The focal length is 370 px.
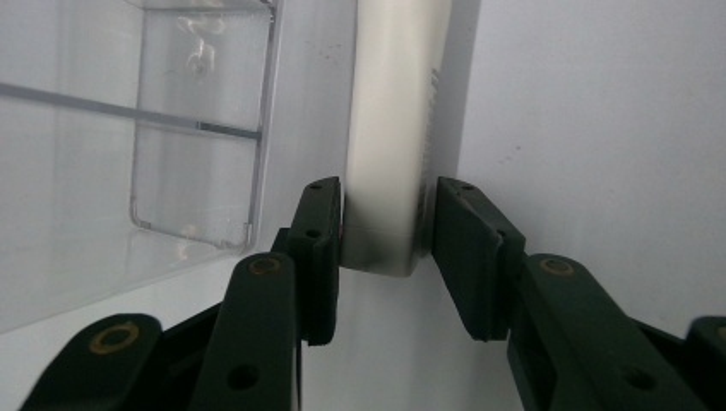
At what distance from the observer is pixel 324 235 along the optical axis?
2.95 inches

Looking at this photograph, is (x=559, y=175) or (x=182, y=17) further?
(x=182, y=17)

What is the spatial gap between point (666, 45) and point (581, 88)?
2.0 centimetres

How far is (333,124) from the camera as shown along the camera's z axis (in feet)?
0.394

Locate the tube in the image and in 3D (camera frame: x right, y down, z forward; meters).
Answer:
(389, 129), at (0.006, -0.018, 0.087)

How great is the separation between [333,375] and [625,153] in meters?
0.111

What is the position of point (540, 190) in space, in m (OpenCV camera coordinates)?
(0.049, -0.004, 0.103)

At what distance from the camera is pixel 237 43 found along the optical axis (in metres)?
0.129

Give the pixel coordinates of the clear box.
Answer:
(196, 129)

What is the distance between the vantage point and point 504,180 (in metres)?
0.105

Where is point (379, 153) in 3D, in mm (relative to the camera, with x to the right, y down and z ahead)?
(4, -12, 88)

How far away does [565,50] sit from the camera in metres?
0.098

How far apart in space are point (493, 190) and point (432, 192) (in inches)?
0.73

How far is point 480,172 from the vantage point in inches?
4.22

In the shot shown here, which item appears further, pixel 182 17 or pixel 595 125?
pixel 182 17

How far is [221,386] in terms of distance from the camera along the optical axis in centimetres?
4.7

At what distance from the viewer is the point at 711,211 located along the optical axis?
0.091 m
